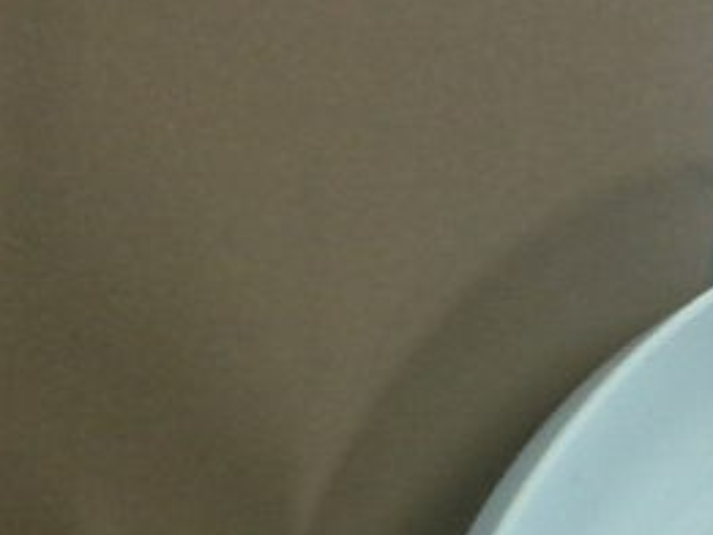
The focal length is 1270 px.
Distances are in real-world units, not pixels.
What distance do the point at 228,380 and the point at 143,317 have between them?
0.014 m

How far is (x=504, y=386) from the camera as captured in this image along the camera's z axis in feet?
0.596

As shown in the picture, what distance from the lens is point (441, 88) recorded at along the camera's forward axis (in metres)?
0.177

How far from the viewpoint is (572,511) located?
7.09 inches

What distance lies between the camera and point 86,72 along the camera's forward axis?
15.6 centimetres

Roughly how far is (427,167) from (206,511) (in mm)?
55

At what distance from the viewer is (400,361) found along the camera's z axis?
17.5 cm

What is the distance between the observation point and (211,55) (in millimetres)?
163

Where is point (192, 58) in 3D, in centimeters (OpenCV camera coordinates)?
(-2.1, -2.6, 16.2)

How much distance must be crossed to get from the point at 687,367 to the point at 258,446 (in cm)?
6.5

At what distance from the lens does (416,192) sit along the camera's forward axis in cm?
17.5

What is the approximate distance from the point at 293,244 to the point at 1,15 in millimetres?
46

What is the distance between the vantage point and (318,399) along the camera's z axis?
0.170 m

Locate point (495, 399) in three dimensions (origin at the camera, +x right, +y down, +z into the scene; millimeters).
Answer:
(20, 19, 181)

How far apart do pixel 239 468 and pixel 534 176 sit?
0.196 feet

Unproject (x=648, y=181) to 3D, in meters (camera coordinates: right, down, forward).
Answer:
(0.044, -0.013, 0.192)

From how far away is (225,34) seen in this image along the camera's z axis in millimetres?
164
